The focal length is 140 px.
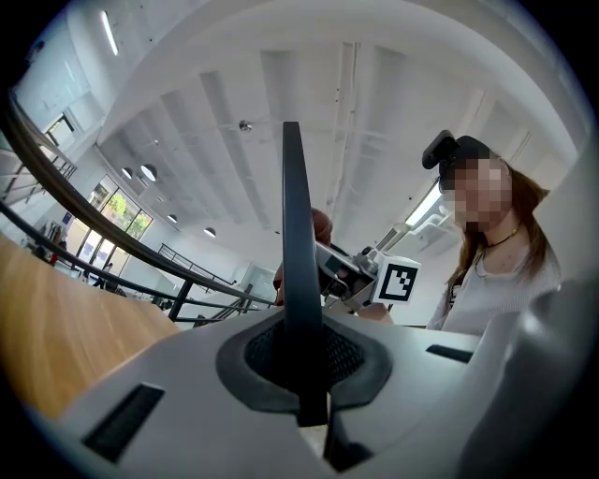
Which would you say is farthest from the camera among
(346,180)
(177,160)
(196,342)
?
(177,160)

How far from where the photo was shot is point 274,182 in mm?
3683

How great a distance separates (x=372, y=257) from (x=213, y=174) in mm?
5169

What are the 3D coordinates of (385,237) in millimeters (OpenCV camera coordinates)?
(1861, -5, 2751)

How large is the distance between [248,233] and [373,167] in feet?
17.81

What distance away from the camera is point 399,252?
2860 millimetres

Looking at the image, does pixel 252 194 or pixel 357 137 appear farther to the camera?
pixel 252 194

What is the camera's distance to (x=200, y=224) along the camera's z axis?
6423 millimetres

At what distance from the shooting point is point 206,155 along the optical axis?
133.61 inches

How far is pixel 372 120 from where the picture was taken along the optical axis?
62.79 inches

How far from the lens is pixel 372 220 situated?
330.9 centimetres

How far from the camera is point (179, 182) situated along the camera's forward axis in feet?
15.04

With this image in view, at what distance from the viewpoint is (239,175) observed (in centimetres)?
372.2

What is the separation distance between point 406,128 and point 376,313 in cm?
260.5

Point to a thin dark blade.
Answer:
[292, 262]

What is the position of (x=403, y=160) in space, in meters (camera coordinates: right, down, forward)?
(1.780, -1.298, 1.885)

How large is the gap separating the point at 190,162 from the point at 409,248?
21.597 ft

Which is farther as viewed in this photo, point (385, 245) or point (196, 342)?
point (385, 245)
